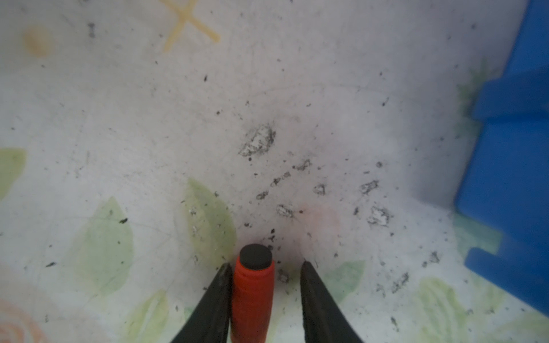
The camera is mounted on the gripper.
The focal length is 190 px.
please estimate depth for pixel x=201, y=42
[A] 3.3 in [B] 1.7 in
A
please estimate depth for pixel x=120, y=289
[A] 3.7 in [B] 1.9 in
A
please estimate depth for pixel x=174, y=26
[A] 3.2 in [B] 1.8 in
A
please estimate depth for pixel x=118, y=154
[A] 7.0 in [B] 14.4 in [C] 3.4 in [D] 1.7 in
C
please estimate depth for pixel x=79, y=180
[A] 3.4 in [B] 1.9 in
A
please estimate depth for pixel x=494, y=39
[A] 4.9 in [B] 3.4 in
B
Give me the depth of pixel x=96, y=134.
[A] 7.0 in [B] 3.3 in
B
